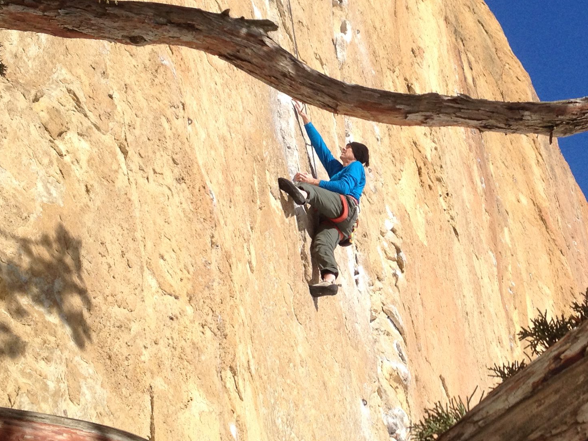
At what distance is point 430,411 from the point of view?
4.22 meters

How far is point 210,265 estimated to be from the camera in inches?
293

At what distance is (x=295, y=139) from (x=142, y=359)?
181 inches

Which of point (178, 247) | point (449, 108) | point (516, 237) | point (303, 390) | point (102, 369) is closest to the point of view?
point (449, 108)

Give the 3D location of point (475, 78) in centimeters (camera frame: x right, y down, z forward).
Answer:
(427, -334, 2110)

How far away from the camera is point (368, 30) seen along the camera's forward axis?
47.5 ft

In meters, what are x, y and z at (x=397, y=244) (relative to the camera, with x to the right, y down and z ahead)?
(1.42, 0.32, 12.34)

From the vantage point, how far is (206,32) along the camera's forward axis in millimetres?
4473

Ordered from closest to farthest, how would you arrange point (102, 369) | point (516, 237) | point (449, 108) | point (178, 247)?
point (449, 108), point (102, 369), point (178, 247), point (516, 237)

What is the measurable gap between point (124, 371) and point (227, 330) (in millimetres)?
1487

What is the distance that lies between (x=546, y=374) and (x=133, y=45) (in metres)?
3.65

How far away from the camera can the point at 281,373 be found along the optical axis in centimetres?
829

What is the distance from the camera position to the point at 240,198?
8392mm

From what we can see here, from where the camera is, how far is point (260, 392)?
774cm

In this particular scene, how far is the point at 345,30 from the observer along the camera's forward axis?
13.4 metres

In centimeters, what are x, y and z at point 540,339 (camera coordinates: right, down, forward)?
(110, 53, 398)

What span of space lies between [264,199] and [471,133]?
32.9ft

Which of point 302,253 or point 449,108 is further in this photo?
point 302,253

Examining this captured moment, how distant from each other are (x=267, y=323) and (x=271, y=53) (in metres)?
4.13

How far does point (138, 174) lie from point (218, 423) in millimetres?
1928

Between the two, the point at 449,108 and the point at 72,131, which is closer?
the point at 449,108

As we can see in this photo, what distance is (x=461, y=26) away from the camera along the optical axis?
21770 millimetres
